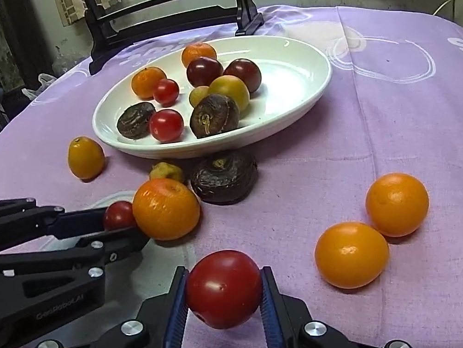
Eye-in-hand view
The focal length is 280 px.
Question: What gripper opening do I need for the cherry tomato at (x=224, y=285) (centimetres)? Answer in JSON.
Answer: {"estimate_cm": 2.9}

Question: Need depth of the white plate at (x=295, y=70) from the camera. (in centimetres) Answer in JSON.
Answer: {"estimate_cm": 29.1}

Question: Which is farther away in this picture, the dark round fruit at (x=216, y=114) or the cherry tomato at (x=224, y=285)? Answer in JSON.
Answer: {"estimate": "dark round fruit"}

